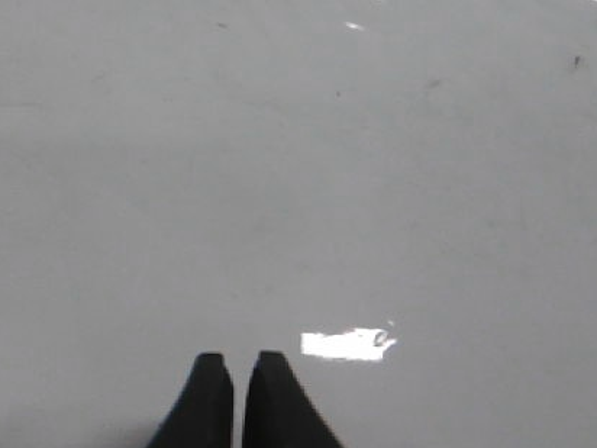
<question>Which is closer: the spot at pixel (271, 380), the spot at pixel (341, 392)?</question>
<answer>It's the spot at pixel (271, 380).</answer>
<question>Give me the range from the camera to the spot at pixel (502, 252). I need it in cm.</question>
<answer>Looks like 14.9 centimetres.</answer>
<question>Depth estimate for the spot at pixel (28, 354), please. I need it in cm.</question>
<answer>The depth is 14.3 centimetres.</answer>
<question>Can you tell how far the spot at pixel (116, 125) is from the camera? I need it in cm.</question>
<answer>About 14.7 centimetres.</answer>
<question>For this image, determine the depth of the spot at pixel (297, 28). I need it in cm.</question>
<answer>That's 15.1 centimetres.</answer>
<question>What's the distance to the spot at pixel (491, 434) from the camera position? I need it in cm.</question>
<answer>Roughly 14.7 centimetres from the viewpoint.</answer>
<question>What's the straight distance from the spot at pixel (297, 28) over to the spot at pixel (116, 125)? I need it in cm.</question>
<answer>That's roughly 4.4 centimetres.</answer>
